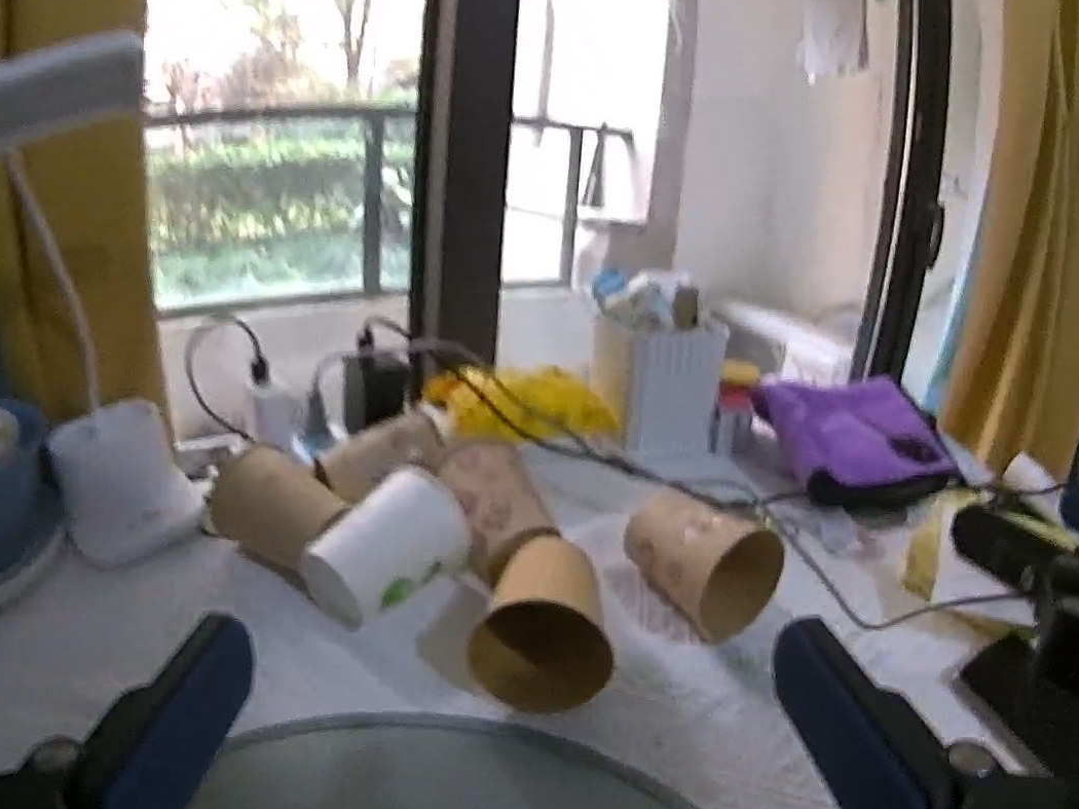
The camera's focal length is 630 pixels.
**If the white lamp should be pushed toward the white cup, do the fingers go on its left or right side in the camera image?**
left

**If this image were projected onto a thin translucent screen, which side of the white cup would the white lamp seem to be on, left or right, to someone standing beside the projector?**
left

